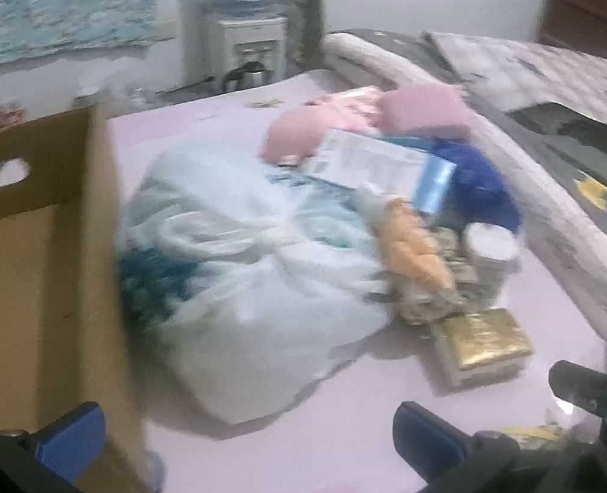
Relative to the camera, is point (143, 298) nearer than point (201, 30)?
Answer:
yes
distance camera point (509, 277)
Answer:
The camera is 39.5 centimeters from point (509, 277).
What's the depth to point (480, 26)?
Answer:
Close to 231.6 centimeters.
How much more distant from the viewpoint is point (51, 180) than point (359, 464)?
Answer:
Point (51, 180) sits 17.8 centimeters further back.
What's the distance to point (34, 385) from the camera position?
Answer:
28.5 centimeters or so.
